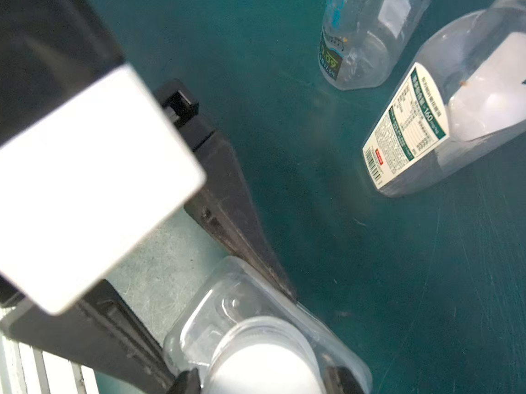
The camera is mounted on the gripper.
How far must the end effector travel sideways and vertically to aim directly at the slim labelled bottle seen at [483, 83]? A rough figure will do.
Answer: right by 11 centimetres, then up by 7 centimetres
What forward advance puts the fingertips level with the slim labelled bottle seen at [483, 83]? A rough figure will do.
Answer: 9 centimetres
